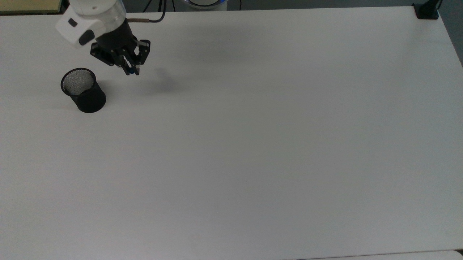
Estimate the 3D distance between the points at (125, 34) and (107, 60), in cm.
11.4
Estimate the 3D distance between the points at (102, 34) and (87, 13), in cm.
6.3
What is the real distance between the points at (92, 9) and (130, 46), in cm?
14.1
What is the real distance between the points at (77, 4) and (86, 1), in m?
0.020
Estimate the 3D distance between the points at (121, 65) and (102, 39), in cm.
11.7
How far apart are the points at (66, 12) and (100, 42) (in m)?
0.081
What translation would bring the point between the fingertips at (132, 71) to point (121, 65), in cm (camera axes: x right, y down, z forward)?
-1.3, -0.6, -4.4
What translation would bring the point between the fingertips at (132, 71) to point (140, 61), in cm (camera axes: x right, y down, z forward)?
3.3, -1.2, -5.2
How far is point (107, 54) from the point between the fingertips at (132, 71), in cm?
7.2
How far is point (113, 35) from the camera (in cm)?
62.8
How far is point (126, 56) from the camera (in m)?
0.712
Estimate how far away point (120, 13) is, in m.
0.600
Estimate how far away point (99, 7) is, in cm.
55.8
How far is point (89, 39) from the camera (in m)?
0.594
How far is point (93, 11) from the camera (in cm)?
55.9
